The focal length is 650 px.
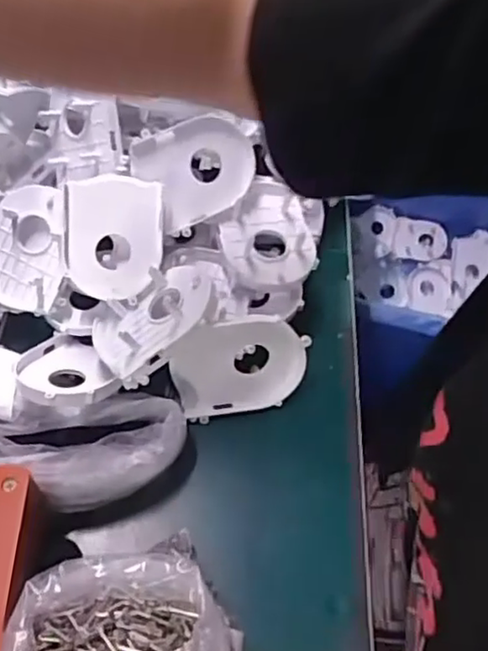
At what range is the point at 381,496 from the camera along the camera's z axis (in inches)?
16.18

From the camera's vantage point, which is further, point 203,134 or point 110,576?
point 203,134

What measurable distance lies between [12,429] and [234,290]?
17.3 cm

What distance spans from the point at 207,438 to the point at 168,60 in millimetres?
232

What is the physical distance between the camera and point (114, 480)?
1.210ft

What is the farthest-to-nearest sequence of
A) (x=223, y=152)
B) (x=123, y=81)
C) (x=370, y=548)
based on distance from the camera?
(x=223, y=152) > (x=370, y=548) > (x=123, y=81)

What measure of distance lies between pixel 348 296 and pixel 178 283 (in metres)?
0.139

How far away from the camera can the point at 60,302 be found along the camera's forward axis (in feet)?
1.423

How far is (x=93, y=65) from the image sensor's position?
0.286 meters

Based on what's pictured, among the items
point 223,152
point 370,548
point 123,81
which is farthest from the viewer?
point 223,152

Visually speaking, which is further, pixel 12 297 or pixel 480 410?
pixel 12 297

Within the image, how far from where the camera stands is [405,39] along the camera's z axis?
0.843 ft

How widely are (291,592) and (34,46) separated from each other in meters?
0.324

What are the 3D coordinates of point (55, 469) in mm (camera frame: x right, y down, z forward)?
(-107, 81, 359)

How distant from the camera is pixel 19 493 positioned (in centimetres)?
33.0

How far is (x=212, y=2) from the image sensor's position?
29.0 centimetres

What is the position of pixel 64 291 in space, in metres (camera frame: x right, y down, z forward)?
(-0.125, -0.024, 0.440)

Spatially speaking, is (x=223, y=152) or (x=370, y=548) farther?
(x=223, y=152)

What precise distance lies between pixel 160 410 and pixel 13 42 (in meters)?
0.225

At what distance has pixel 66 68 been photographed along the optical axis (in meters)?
0.277

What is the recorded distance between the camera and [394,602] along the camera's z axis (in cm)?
37.1

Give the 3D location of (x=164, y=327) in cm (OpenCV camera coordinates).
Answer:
(-5.0, 0.1, 39.7)

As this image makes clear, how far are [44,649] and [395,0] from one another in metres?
0.315
